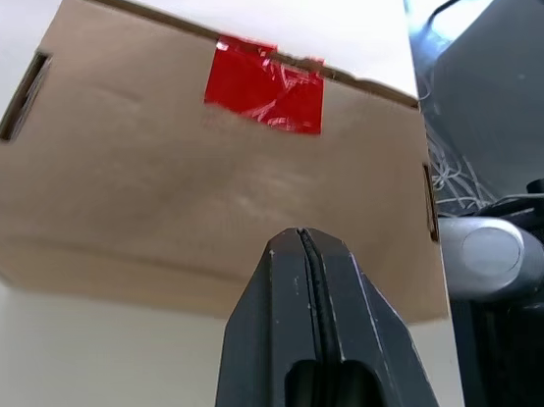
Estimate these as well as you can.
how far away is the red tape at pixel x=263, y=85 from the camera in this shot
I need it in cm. 12.6
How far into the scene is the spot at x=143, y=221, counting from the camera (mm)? 100
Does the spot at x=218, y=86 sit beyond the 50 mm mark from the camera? yes
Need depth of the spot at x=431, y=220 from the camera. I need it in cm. 12.6
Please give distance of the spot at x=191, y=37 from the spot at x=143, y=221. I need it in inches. 2.5
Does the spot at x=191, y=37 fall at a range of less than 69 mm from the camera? no
